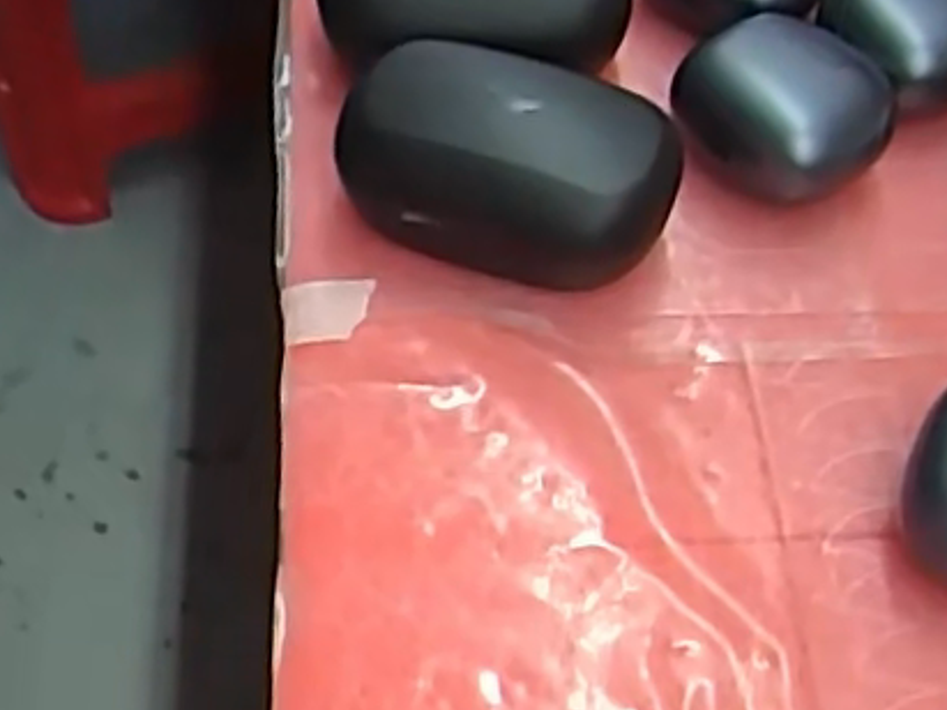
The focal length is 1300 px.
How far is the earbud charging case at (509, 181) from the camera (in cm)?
33.8
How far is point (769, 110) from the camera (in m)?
0.340
